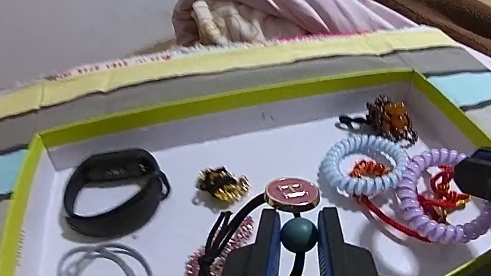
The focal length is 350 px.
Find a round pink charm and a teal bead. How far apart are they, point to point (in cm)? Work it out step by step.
Round pink charm: at (291, 195), depth ~ 12.3 cm
Teal bead: at (297, 233), depth ~ 11.0 cm
Gap across the image ~ 1.1 cm
Depth gap = 12.3 - 11.0 = 1.3 cm
Total distance = sqrt(gap across the image**2 + depth gap**2) = sqrt(1.1**2 + 1.3**2) = 1.7 cm
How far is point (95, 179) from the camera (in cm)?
18.8
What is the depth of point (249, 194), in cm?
19.6
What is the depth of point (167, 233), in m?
0.170
